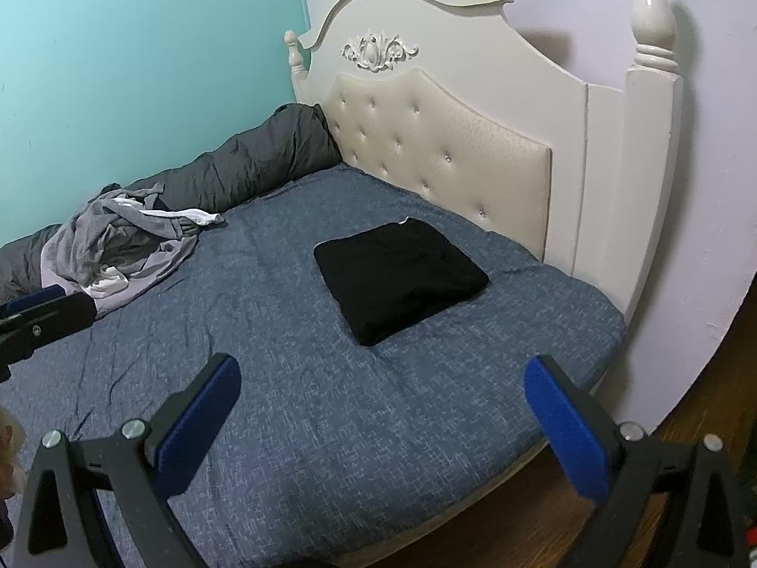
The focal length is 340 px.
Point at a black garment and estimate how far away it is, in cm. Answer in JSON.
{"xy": [390, 275], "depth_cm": 56.4}
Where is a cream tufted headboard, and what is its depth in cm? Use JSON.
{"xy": [433, 95], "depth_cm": 62.7}
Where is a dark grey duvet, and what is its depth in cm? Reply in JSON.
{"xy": [344, 443], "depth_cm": 37.9}
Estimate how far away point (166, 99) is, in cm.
104.5
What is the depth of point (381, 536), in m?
0.29
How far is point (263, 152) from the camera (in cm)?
104.4
